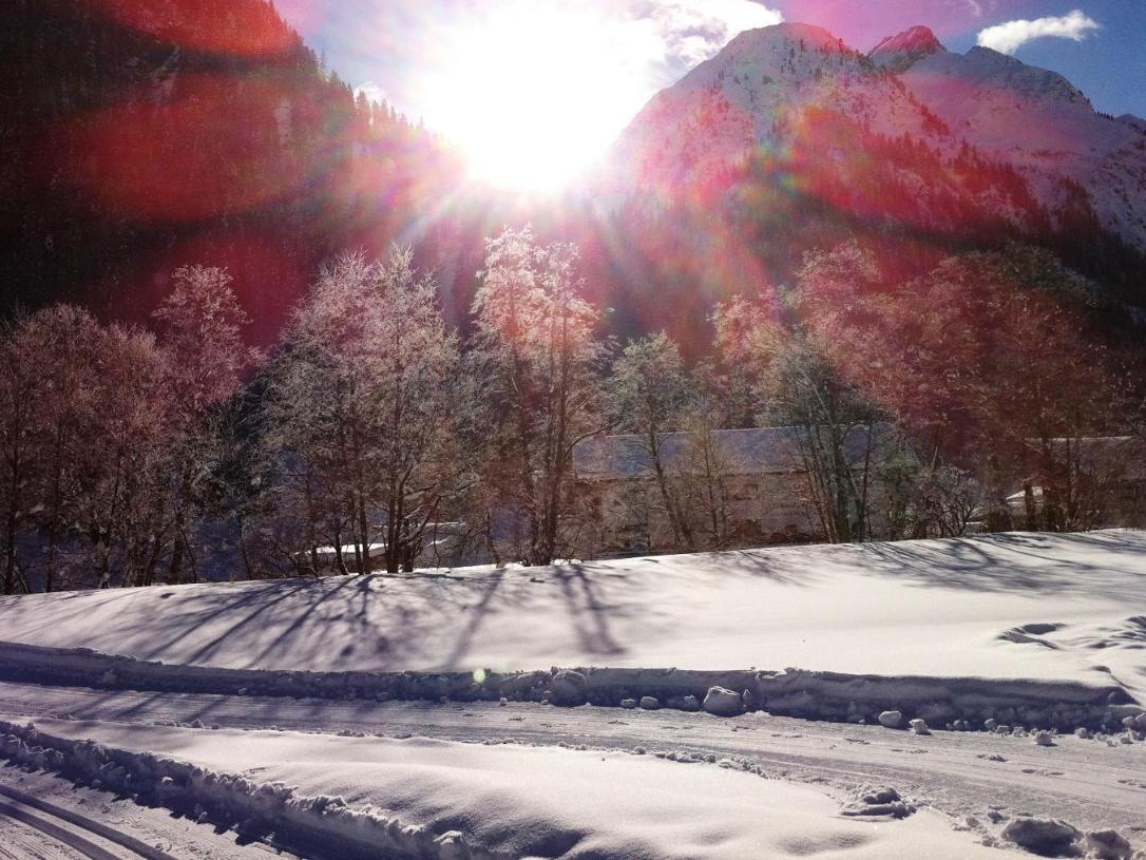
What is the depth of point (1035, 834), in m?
3.639
